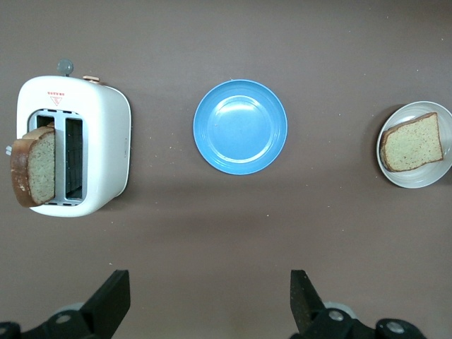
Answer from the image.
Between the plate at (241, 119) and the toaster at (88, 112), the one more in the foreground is the toaster.
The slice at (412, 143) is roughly 5.6 inches across.
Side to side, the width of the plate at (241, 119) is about 7.7 inches.
